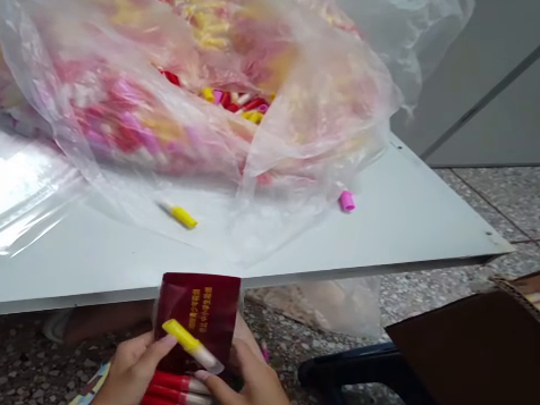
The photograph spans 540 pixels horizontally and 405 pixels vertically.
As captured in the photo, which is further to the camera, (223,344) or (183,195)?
(183,195)

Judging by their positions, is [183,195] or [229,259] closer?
[229,259]

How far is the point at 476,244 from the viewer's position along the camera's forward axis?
62.2 cm

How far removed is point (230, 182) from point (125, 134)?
17.2cm

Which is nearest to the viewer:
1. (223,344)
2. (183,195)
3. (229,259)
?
(223,344)

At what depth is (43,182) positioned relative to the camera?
0.444 metres

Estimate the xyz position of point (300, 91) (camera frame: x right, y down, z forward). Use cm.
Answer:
(3.6, -21.6, 61.1)

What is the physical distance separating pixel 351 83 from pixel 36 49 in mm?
427

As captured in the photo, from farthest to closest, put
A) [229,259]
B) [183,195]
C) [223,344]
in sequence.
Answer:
[183,195]
[229,259]
[223,344]

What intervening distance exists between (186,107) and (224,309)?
1.148ft

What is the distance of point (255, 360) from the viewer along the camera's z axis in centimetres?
31.5

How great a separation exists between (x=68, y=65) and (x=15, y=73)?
69 millimetres

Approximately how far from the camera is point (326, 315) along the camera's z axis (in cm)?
110.8

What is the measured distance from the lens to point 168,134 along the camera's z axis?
0.497m

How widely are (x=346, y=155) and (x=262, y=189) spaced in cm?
13.4

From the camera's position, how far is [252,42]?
2.093 feet

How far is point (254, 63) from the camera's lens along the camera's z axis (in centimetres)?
62.0

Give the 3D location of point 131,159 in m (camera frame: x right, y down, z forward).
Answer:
(-0.196, -0.083, 0.493)

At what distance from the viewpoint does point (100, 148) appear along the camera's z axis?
1.553 ft

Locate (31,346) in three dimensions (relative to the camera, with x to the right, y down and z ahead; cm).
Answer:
(-62.6, 50.6, 76.9)

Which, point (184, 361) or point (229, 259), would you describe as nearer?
point (184, 361)

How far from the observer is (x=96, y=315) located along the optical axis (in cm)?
62.9

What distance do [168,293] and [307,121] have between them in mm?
396
